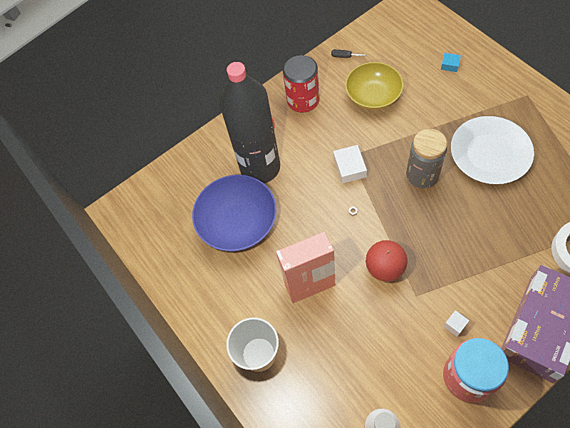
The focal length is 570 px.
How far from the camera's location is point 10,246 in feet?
6.82

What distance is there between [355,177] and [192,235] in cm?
35.3

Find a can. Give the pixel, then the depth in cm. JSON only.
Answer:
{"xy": [301, 83], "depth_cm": 119.1}

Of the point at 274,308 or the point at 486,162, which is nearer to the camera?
the point at 274,308

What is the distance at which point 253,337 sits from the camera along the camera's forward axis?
41.41 inches

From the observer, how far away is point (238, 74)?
949 millimetres

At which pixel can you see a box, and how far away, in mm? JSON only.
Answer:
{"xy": [308, 267], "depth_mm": 960}

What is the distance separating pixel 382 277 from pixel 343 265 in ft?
0.32

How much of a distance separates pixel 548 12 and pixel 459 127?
147.5 cm

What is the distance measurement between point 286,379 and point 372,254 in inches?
10.73

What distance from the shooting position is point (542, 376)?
98.2 centimetres

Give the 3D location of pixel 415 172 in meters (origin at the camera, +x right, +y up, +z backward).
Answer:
(0.256, 0.082, -1.124)

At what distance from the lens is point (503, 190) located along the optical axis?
1.15 meters

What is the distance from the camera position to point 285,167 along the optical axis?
122.4 cm

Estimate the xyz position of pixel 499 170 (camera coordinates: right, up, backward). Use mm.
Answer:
(437, 89, -1168)

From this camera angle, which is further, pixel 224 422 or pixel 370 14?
pixel 370 14

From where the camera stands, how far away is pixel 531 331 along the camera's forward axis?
0.96 m

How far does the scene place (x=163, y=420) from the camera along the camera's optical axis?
5.769 ft

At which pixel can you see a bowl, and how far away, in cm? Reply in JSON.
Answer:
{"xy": [374, 85], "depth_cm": 129.4}
